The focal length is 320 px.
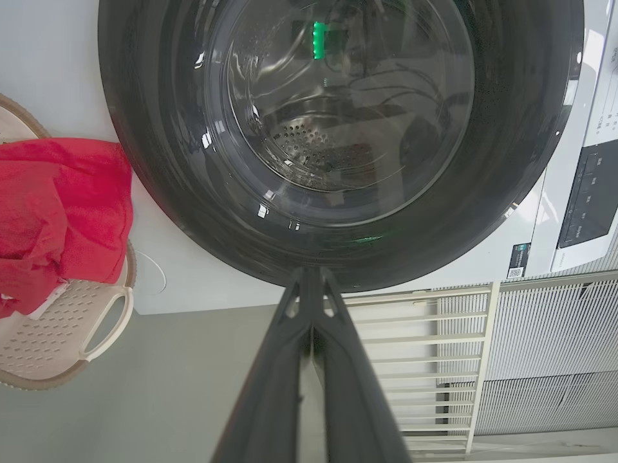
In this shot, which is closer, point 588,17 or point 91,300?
point 588,17

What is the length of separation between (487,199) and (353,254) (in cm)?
17.2

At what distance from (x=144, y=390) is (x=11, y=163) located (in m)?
0.494

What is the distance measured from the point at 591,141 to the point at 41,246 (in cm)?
59.7

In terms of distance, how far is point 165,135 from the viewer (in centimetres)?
34.6

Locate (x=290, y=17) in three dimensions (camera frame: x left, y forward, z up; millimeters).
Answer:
(20, 328, 231)

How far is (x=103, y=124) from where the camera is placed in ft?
1.227

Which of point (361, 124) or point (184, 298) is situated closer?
point (361, 124)

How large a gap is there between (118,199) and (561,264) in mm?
630

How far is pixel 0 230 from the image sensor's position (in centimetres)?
27.9

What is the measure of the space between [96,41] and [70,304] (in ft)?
1.059

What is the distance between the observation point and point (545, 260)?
0.448 meters

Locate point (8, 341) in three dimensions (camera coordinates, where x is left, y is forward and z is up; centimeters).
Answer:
(35.2, 35.5, -13.0)

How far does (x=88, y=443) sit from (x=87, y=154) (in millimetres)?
443

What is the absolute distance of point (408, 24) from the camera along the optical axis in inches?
12.05

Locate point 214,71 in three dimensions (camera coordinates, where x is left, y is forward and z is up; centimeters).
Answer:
(10.8, 35.5, 18.4)

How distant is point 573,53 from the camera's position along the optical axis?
0.849 feet

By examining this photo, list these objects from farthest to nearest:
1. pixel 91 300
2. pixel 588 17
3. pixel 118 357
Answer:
pixel 118 357, pixel 91 300, pixel 588 17

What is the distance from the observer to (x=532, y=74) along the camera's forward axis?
10.72 inches

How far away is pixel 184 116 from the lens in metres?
0.346

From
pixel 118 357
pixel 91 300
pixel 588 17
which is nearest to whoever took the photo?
pixel 588 17

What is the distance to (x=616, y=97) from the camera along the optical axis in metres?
0.326

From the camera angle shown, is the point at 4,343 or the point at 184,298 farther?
the point at 184,298
